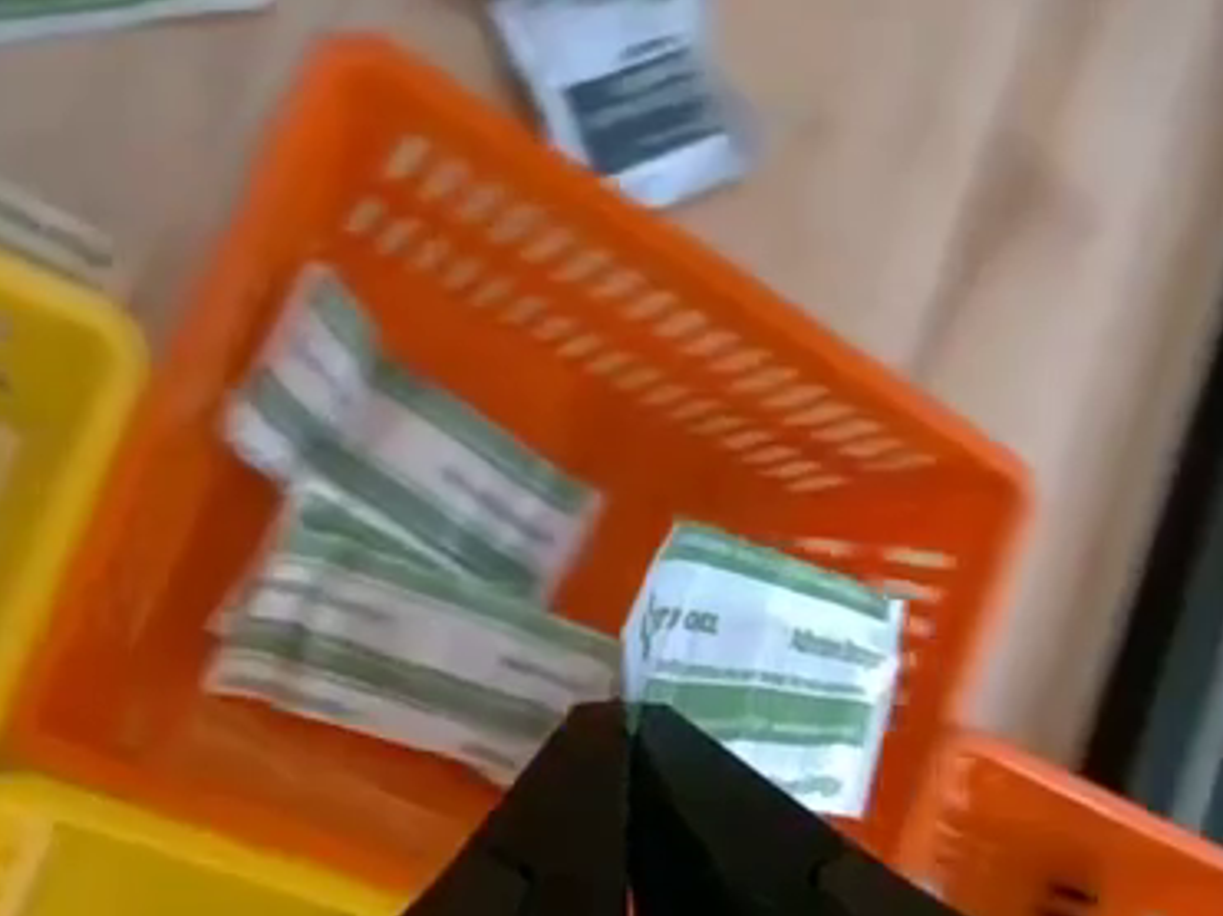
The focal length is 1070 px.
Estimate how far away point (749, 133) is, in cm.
24.3
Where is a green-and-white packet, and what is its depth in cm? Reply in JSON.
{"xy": [377, 644], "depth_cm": 21.0}
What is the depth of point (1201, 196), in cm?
30.2
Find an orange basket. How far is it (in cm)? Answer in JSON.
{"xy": [548, 298], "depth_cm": 20.1}
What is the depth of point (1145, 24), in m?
0.29
